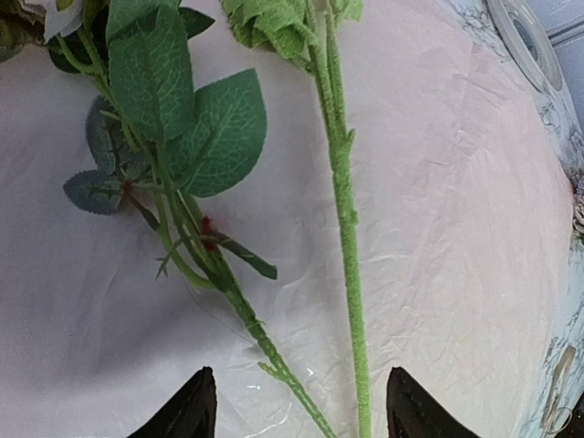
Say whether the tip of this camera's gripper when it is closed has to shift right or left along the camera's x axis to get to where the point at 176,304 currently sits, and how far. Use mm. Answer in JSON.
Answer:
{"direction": "left", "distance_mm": 53}

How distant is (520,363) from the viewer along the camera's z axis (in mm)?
227

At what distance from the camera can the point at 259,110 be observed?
0.300 ft

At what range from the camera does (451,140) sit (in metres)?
0.198

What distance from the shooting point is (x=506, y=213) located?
0.731 feet

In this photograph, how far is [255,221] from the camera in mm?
139

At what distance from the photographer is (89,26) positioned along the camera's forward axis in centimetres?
9.4

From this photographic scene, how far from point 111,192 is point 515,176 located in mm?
307

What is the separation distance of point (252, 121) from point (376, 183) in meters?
0.094

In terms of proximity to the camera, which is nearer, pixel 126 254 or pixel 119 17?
pixel 119 17

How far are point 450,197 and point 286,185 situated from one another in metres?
0.117

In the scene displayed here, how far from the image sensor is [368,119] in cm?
16.9

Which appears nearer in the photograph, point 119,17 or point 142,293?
point 119,17

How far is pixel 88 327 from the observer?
10.6 cm

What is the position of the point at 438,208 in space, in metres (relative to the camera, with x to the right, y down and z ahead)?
(0.091, -0.011, 0.185)

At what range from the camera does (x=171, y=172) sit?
0.094 metres

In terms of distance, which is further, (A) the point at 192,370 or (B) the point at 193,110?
(A) the point at 192,370

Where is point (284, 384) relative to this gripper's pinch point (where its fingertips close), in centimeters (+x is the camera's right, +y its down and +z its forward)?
(-0.8, 2.5, 4.4)

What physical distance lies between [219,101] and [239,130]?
0.011 metres

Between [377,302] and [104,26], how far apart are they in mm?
195

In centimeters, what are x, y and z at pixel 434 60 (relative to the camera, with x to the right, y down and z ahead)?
(10.9, -13.1, 20.5)

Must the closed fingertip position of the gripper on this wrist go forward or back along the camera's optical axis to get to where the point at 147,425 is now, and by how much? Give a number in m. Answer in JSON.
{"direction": "back", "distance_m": 0.035}

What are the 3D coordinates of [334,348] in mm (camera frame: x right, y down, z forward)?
(19, 63, 149)

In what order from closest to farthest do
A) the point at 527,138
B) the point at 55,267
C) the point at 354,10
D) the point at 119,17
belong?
the point at 119,17
the point at 55,267
the point at 354,10
the point at 527,138

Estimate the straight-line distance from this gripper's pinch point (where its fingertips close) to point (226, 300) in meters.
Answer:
0.054

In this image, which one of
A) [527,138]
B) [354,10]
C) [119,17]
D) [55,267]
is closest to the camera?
[119,17]
